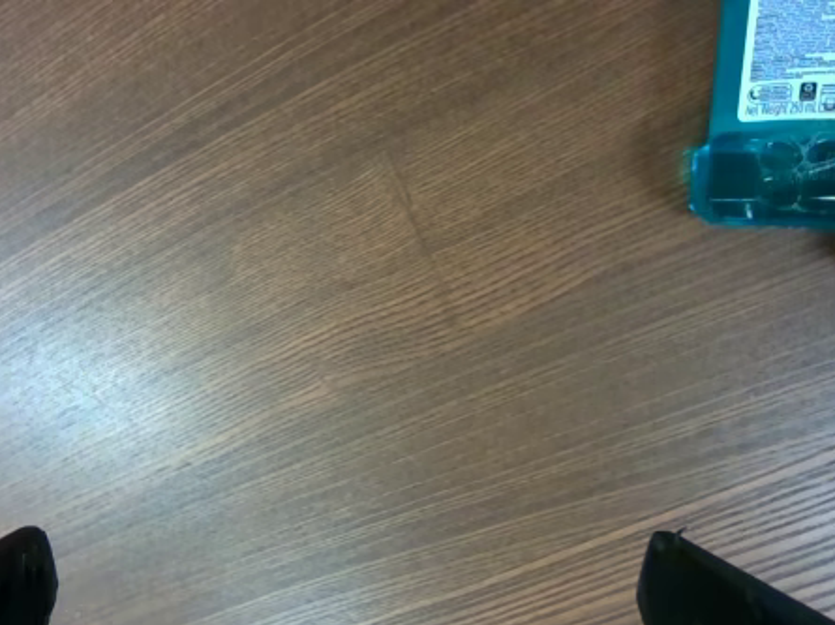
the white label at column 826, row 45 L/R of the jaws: right
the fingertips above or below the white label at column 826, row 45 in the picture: below
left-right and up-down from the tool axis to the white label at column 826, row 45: right 184 mm, then up 76 mm
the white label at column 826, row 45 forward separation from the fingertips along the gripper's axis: 187 mm
